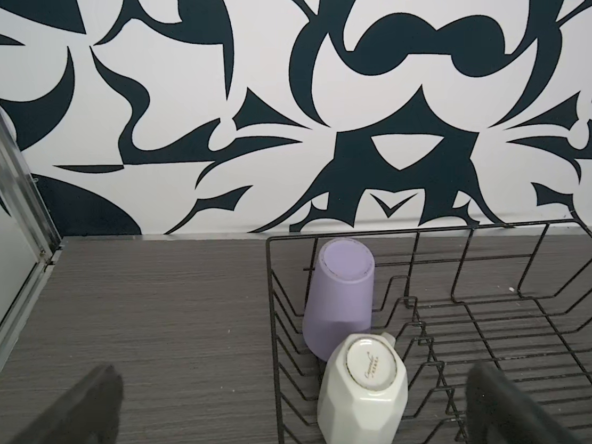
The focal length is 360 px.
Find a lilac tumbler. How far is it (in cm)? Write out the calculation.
Position in the image: (338, 310)
Edge pixels: (308, 298), (372, 302)
Apparent size = √((372 - 308)² + (302 - 298)²) = 64 px
Physical size ≈ 6.9 cm
Distance = focal length × physical size / apparent size = 360 × 6.9 / 64 = 38.8 cm
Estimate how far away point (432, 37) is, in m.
0.48
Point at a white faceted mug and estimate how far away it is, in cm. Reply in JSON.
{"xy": [363, 392], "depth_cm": 29.7}
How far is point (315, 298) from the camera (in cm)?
39.6
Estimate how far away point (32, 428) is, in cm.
7.3
